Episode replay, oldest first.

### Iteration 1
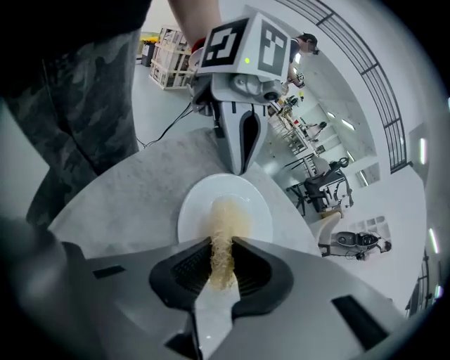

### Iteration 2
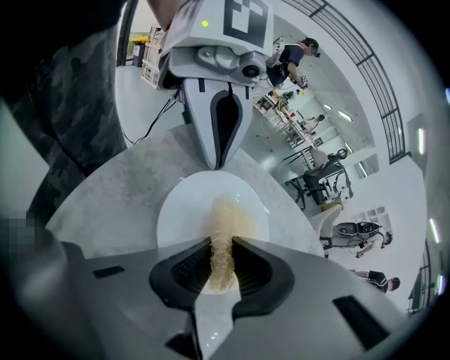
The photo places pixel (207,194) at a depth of 130 millimeters.
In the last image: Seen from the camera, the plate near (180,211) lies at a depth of 105 millimeters.
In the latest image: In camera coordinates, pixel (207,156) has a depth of 119 millimeters.
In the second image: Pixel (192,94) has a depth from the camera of 78 millimeters.
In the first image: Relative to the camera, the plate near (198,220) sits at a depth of 116 millimeters.
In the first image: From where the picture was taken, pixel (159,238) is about 95 millimeters away.
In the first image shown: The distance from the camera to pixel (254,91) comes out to 97 millimeters.
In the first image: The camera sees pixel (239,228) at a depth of 121 millimeters.
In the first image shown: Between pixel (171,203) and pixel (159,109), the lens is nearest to pixel (171,203).
